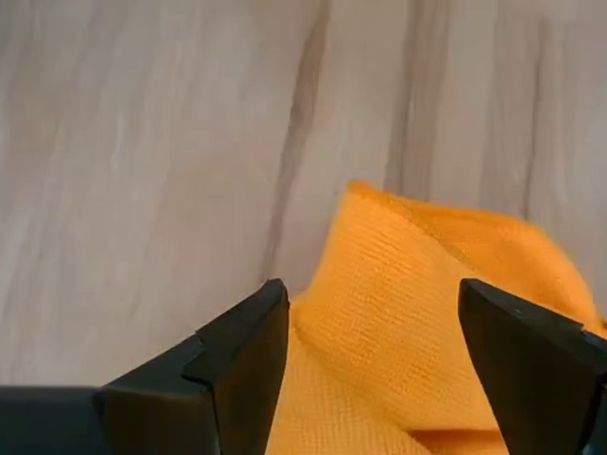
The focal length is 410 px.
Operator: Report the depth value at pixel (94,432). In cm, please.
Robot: Around 3.7 centimeters.
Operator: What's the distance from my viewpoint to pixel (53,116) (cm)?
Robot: About 17.6 centimeters from the camera.
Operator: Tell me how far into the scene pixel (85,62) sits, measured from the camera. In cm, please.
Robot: It's about 18.2 centimeters away.
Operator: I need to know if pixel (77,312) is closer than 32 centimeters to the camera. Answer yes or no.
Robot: yes
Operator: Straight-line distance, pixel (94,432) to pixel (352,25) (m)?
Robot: ~0.202 meters
